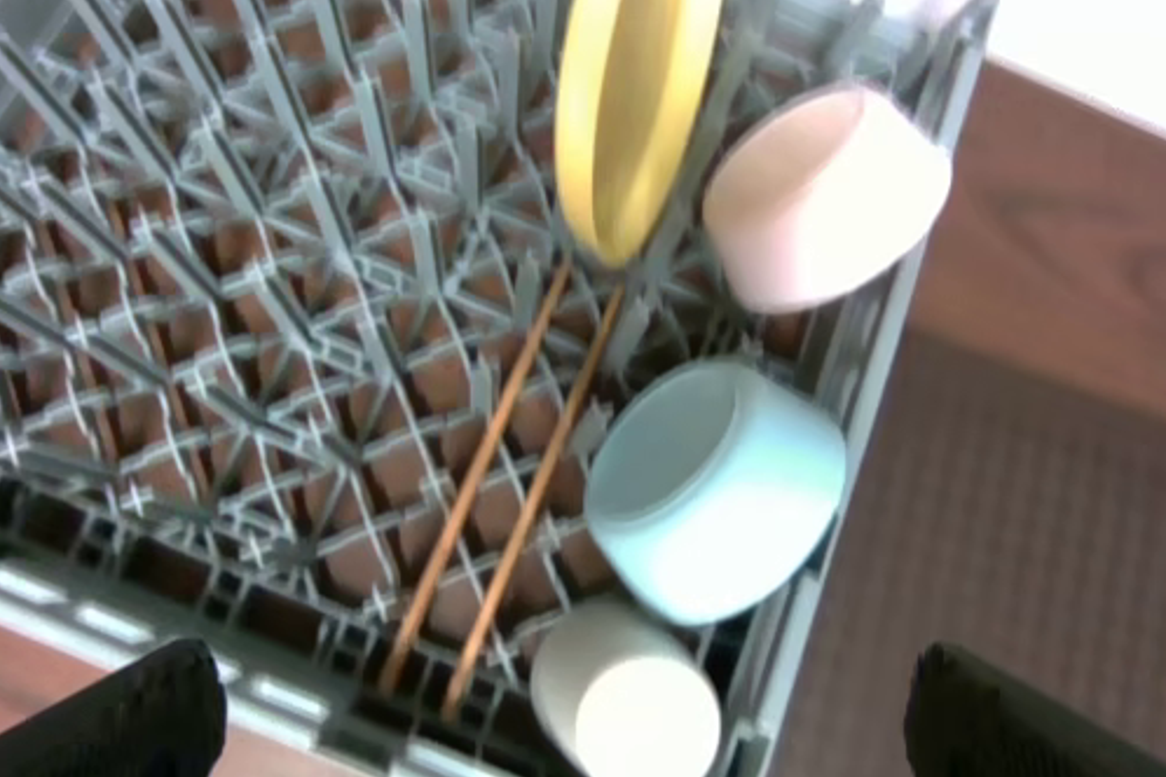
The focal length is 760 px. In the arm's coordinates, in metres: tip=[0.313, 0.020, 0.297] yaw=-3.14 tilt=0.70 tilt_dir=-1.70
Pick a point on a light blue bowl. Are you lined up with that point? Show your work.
Light blue bowl: pixel (719, 466)
Where the gripper would land if lowered vertically: (486, 620)
Error right in the picture: about 0.083 m
Error up in the picture: about 0.060 m
Picture right, in the arm's axes = (cos(yaw), sin(yaw)) = (cos(-3.14), sin(-3.14)) = (-1.000, -0.002)
Picture up, in the arm's axes = (-sin(yaw), cos(yaw)) = (0.002, -1.000)
Move = error right * picture right + error up * picture up = 0.083 * (-1.000, -0.002) + 0.060 * (0.002, -1.000) = (-0.083, -0.060) m
New position = tip + move = (0.313, 0.020) + (-0.083, -0.060) = (0.230, -0.040) m
Distance to move = sqrt((-0.083)^2 + (-0.060)^2) = 0.102 m
Lined up (within 0.02 m)? 0.102 >= 0.02, so no
